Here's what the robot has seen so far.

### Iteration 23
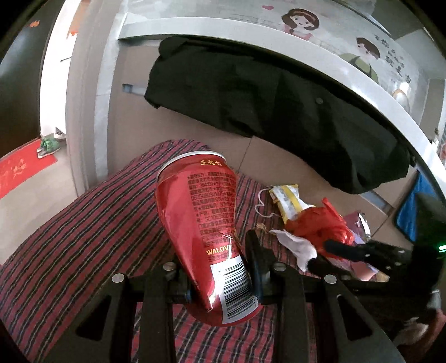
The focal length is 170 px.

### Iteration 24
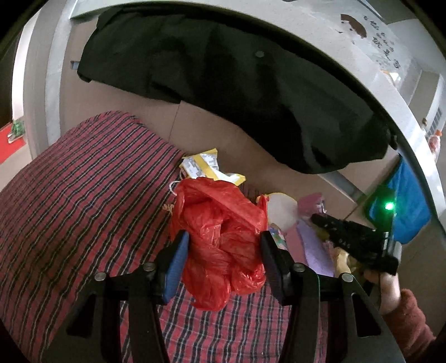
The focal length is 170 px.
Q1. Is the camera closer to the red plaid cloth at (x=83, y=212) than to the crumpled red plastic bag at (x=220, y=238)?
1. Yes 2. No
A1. 2.

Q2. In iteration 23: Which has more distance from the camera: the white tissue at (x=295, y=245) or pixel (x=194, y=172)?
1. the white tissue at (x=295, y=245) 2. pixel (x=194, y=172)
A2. 1.

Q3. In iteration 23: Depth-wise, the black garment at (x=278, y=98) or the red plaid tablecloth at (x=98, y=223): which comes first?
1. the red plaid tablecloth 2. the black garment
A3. 1.

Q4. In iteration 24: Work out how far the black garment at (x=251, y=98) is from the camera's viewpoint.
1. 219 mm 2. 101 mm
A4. 1.

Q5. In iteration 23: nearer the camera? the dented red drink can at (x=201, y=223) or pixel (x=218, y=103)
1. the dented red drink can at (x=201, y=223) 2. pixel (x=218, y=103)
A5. 1.

